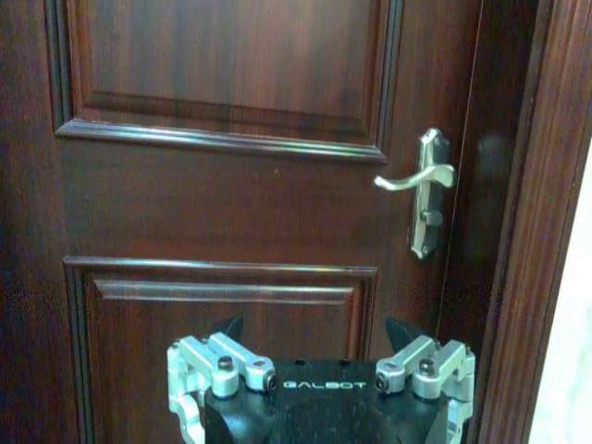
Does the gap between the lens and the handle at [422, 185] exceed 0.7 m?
Nope

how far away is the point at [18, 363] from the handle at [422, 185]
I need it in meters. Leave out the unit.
0.635

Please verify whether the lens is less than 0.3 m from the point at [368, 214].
Nope

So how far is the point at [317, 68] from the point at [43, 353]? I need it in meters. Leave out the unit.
0.515

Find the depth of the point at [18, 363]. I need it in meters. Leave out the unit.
0.449

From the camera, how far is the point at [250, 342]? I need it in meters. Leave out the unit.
0.490

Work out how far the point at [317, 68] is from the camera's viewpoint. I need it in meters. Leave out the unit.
0.429

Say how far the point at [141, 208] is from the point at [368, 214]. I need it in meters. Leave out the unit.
0.337

